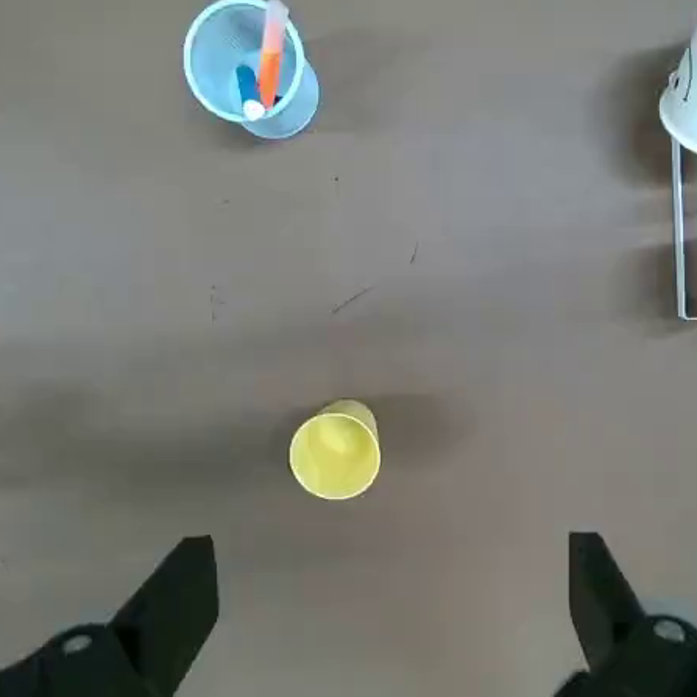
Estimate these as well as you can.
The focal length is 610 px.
[request] is the gripper right of the yellow cup at (337, 451)
Write 1 for yes and 0 for no.
[reply] 1
[request] Advance the TCP 9.2 inches along its approach direction: would it remain short of the yellow cup at (337, 451)? Write 1 for yes and 0 for no.
[reply] 1
